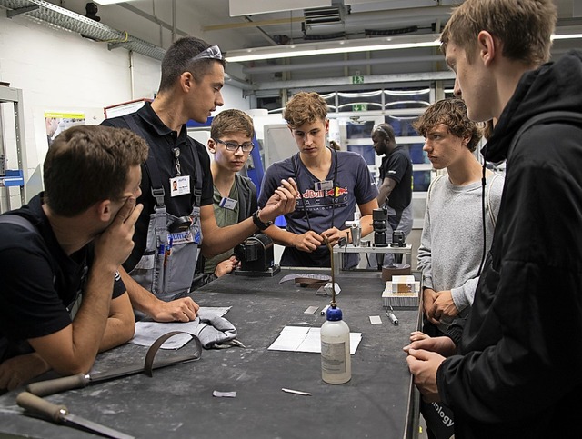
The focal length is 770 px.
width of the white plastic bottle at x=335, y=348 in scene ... 6 cm
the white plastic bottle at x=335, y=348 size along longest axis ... 18 cm
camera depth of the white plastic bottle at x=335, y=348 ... 176 cm
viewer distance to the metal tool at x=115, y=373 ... 183 cm
